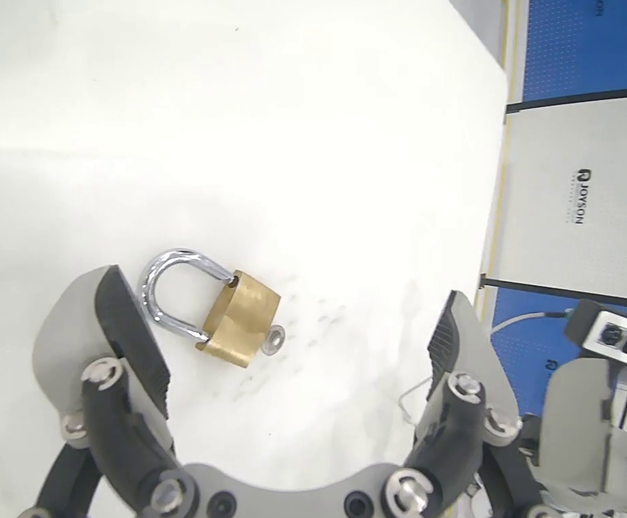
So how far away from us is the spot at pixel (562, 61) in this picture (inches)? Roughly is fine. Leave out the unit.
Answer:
95
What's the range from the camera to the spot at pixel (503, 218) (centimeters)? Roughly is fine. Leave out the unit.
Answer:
279
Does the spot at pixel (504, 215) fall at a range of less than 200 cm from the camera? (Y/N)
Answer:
N.
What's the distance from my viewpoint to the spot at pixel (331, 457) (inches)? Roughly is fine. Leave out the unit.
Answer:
11
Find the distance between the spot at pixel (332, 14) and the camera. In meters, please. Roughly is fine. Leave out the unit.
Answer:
0.20
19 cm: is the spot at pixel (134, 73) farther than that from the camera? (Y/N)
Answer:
N.
